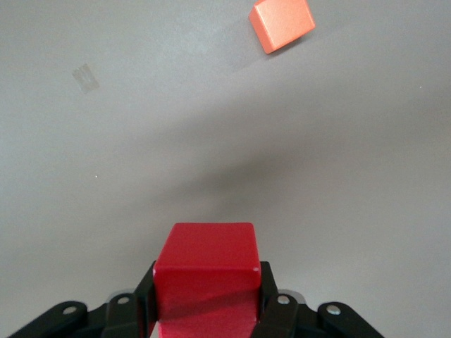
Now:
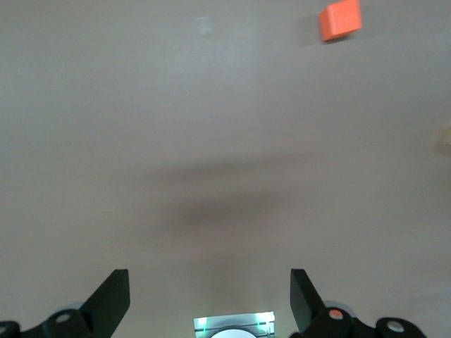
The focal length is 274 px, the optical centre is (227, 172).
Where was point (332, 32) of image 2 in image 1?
[273, 44]
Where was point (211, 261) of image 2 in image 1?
out of view
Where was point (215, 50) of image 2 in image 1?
[114, 108]
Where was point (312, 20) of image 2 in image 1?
[242, 27]
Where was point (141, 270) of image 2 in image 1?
out of view
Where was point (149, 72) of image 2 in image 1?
[35, 162]
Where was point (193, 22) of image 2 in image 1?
[68, 79]
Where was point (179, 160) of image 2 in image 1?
[116, 258]
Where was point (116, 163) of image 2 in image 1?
[38, 279]
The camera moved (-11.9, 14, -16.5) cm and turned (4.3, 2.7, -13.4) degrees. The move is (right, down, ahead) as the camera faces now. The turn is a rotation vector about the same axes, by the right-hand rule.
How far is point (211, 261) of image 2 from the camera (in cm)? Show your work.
In image 1: out of view, so can't triangulate
Depth ≈ 61.7 cm
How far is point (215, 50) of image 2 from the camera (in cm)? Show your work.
In image 1: (114, 108)
Lens distortion: small
Without the rotation = (114, 108) rotated by (-4.3, -2.7, 13.4) degrees = (117, 102)
Shift in x = 117 - 215 = -98 px
Pixels from centre = 117 - 227 = -110 px
Depth = (focal length · move right - pixels from centre · move ahead) / shift = (274 · (-11.9) - (-110) · (-16.5)) / (-98) = (-3260.6 - 1815) / (-98) = -5075.6 / (-98) = 51.8 cm
